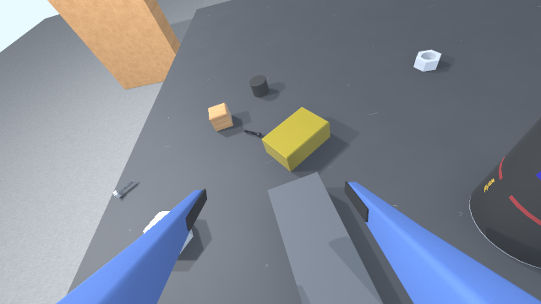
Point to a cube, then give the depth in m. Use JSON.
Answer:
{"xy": [220, 116], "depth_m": 0.312}

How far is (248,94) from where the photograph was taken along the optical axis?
14.41 inches

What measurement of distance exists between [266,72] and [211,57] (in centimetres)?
14.4

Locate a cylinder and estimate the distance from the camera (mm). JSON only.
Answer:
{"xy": [259, 86], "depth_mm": 339}

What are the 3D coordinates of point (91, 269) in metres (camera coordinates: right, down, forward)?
(-0.185, 0.122, 0.245)

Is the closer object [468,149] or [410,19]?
[468,149]

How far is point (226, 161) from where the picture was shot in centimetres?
29.3

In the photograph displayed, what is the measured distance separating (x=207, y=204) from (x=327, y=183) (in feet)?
0.433

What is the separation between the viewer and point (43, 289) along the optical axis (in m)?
1.060

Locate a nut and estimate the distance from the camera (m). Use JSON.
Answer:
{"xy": [427, 64], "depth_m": 0.302}

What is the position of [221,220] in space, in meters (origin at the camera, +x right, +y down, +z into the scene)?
(-0.051, 0.071, 0.246)

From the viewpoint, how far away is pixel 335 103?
12.26 inches

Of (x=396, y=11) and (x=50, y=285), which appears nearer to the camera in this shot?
(x=396, y=11)

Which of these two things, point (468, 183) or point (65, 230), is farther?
point (65, 230)

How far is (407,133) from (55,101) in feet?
9.539

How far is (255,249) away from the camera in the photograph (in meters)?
0.220

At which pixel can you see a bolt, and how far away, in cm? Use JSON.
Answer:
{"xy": [254, 133], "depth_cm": 30.6}

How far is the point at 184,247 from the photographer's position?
0.237m

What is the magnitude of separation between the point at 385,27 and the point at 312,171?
0.301 metres

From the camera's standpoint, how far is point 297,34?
44.5cm

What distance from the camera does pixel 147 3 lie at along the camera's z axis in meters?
1.512

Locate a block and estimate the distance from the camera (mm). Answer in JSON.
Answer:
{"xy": [319, 246], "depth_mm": 180}
